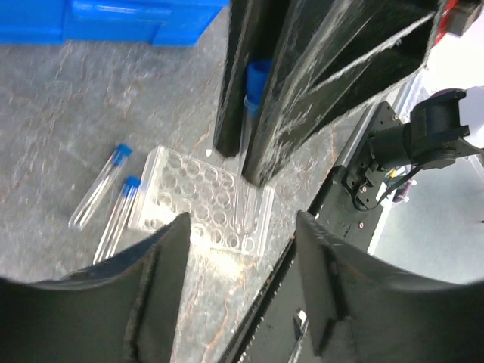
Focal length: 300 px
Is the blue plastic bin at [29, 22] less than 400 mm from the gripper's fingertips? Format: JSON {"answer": true}
